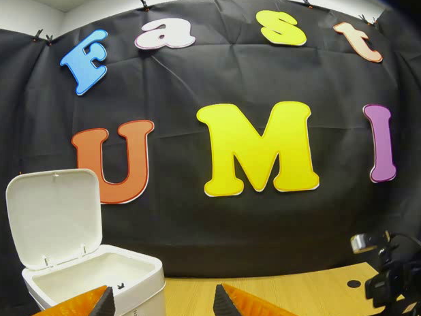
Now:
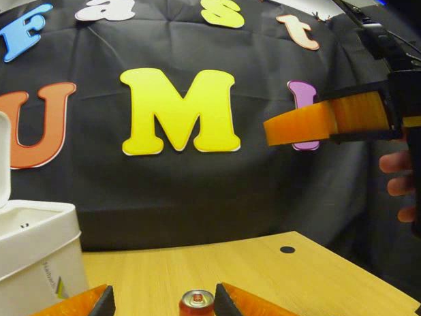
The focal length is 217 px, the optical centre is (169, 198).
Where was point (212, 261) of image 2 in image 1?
[281, 292]
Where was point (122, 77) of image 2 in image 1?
[198, 116]
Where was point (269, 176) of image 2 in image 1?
[346, 211]
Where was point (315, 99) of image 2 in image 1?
[390, 123]
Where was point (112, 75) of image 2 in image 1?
[187, 111]
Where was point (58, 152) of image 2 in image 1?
[144, 190]
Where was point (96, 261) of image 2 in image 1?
[175, 287]
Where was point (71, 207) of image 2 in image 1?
[159, 263]
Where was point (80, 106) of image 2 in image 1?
[160, 145]
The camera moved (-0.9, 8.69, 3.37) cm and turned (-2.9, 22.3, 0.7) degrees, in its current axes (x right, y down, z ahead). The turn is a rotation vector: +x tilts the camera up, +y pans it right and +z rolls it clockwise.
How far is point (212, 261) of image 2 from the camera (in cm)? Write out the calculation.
In image 1: (281, 292)
Lens distortion: too large to triangulate
Depth by eye ≈ 55.9 cm
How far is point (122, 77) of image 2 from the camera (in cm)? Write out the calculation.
In image 1: (198, 116)
Lens distortion: too large to triangulate
Depth by eye ≈ 51.5 cm
